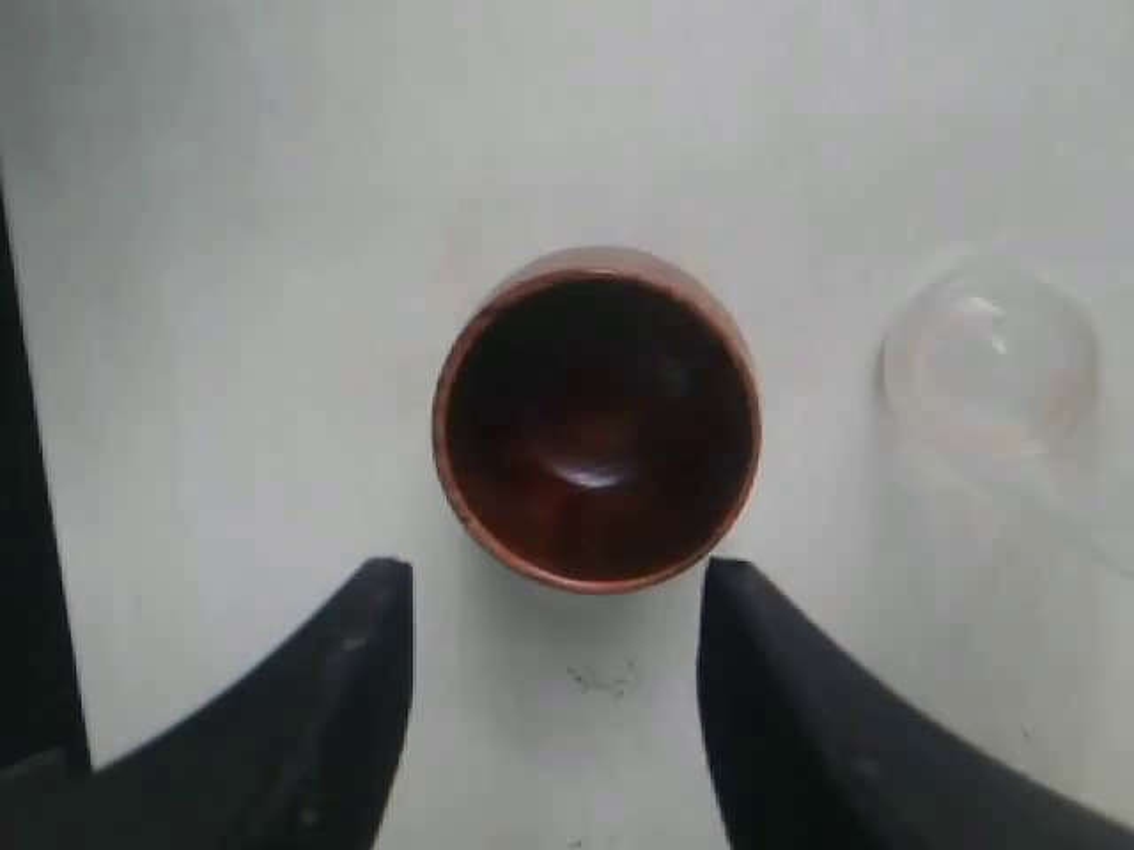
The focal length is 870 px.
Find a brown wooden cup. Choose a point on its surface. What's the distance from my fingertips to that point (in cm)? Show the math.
Where the fingertips would meet: pixel (560, 617), depth ≈ 12.0 cm
Brown wooden cup: pixel (596, 402), depth ≈ 23.5 cm
Forward = object depth - fingertip depth = 23.5 - 12.0 = 11.5 cm
Right of the fingertips ≈ 0.9 cm
Down from the fingertips ≈ -2.7 cm
Straight-line distance = sqrt(forward^2 + right^2 + down^2) = sqrt(11.5^2 + 0.9^2 + (-2.7)^2) = 11.8 cm
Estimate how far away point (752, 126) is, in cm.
24.0
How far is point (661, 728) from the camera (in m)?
0.262
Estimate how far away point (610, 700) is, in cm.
26.2
